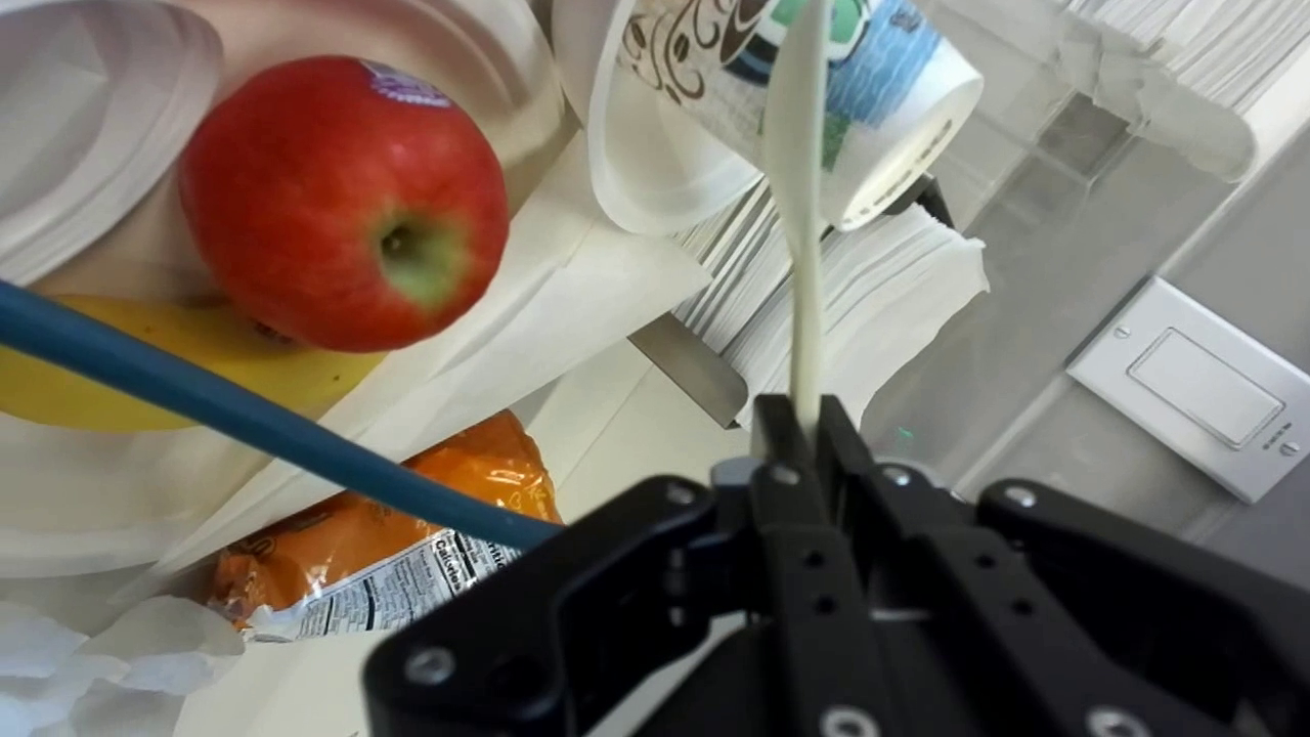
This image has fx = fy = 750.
Can you see whether the banana at (246,358) or the cream-white spoon at (805,255) is farther from the camera?
That would be the banana.

In the real world, how wide is the red apple at (348,205)? Roughly is fine.
I'd estimate 71 mm.

Say the depth of the red apple at (348,205). Roughly is fine.
Looks like 164 mm.

